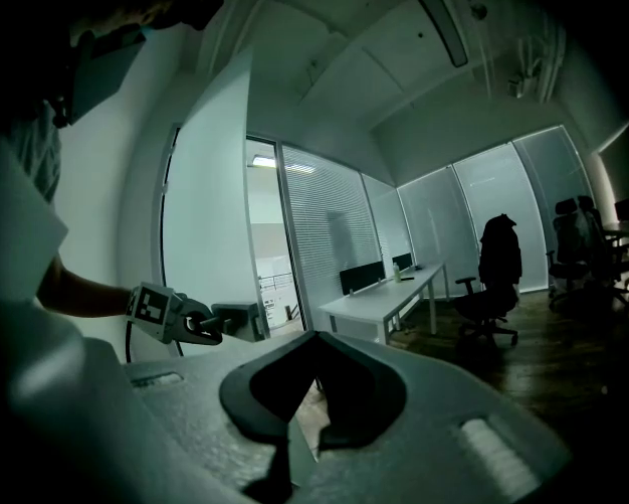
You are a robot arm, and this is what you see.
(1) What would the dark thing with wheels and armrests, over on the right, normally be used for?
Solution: Sitting at a desk
(2) How much is the distance from the door at pixel (206,226) to the spot at pixel (239,320)? Round it. Spell it out.
Solution: eighty-four centimetres
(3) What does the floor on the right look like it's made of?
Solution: Dark wood or wood-look planks
(4) Estimate the distance from the camera to point (293,211). Round it. Spell it out.
Solution: one hundred twenty-six centimetres
(5) Estimate how far from the lens the door at pixel (206,226) is. Round it. Spell it out.
Solution: eighty-five centimetres
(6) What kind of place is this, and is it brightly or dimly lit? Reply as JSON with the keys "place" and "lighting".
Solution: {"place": "office", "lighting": "dim"}
